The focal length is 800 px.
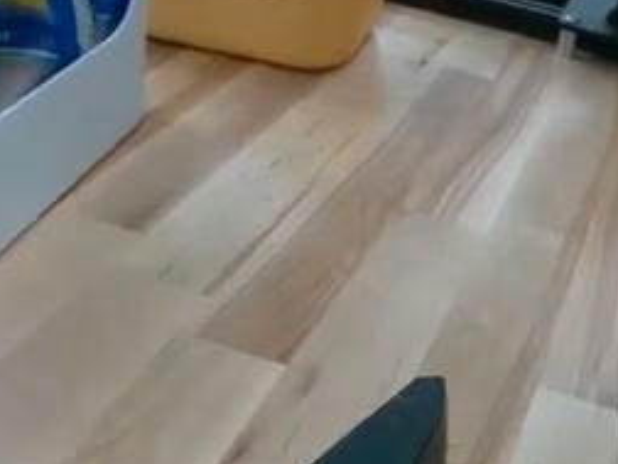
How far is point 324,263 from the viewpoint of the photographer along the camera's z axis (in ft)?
1.133

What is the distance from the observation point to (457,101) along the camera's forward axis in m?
0.479

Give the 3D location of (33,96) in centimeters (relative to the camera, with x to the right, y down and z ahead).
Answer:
(-10.8, -5.4, 35.3)

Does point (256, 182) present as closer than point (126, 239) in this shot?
No

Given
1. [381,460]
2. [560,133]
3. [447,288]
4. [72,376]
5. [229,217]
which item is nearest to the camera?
[381,460]

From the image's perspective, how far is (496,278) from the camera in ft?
1.115

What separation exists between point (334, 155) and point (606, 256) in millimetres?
149

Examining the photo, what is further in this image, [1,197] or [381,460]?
[1,197]

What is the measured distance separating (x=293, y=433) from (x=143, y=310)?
0.275 ft

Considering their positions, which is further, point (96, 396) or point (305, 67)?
point (305, 67)

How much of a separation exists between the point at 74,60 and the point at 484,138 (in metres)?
0.209

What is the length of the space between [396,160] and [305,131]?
0.053 m

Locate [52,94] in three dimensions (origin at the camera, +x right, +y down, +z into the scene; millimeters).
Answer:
(-104, -57, 362)

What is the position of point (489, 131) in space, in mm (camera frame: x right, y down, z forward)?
(103, -58, 448)

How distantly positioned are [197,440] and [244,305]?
6.8 centimetres

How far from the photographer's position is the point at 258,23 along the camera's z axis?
464 millimetres

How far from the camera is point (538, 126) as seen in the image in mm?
457

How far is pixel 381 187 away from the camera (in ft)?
1.302

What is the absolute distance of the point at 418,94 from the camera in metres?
0.482

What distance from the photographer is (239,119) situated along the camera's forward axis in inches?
17.60

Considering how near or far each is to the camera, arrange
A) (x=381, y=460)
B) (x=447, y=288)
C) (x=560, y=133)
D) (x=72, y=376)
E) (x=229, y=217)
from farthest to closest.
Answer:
(x=560, y=133) → (x=229, y=217) → (x=447, y=288) → (x=72, y=376) → (x=381, y=460)

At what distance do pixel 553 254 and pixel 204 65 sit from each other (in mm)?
248

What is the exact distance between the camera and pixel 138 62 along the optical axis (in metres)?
0.415
